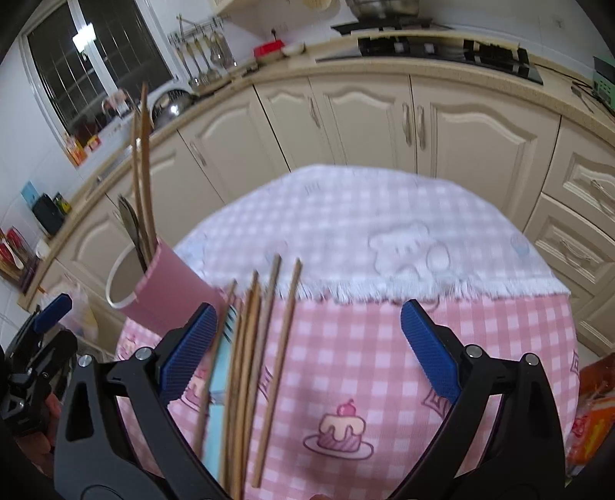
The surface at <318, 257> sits 0.250 m from the camera.
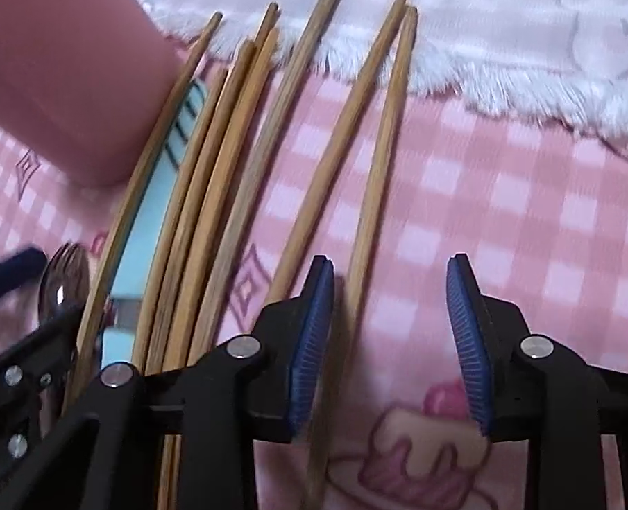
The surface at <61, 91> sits 0.123 m from the camera.
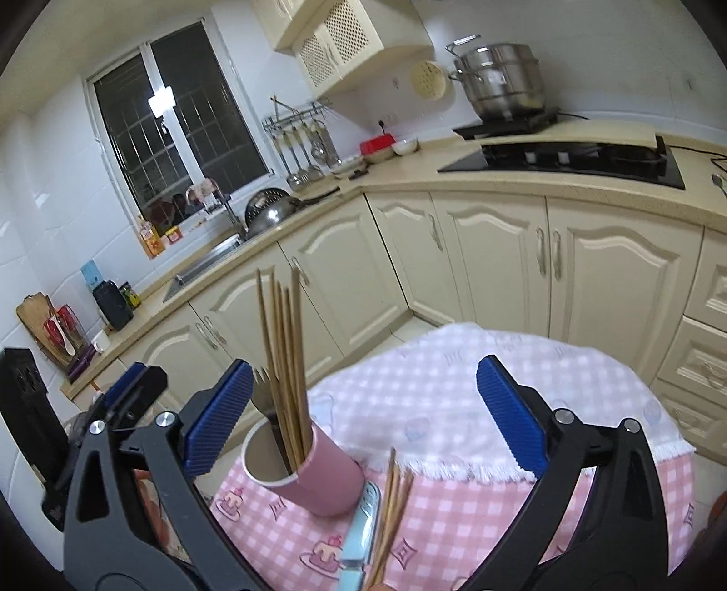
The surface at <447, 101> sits 1.144 m from the camera.
